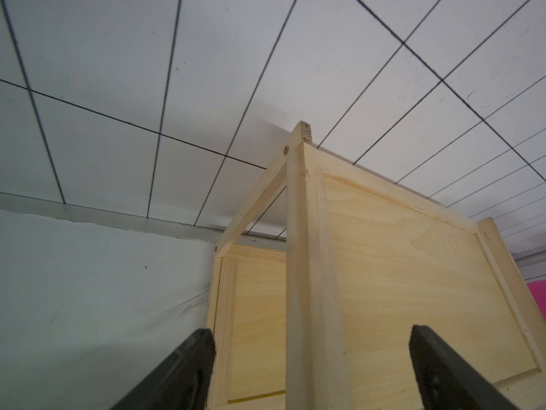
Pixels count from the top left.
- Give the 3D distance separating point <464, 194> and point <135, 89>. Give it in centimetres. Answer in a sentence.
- The segment joining point <464, 194> and point <135, 89> has a length of 41.5cm.
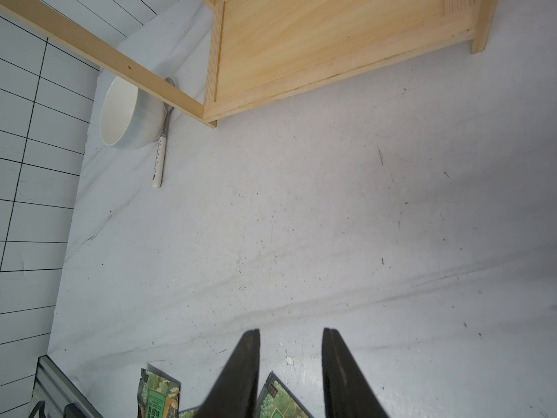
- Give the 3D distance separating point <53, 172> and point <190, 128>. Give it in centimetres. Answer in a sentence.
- The segment joining point <53, 172> and point <190, 128> has a length of 47.0cm.
